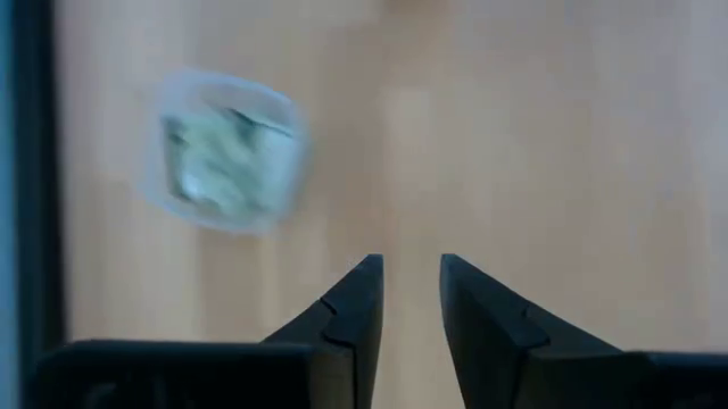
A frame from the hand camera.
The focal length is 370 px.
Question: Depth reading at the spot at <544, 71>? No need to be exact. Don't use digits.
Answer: Twenty-four centimetres

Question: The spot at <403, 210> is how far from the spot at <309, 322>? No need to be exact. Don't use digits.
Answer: Eighteen centimetres

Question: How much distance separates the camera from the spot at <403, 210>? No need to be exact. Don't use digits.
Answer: Twenty-five centimetres

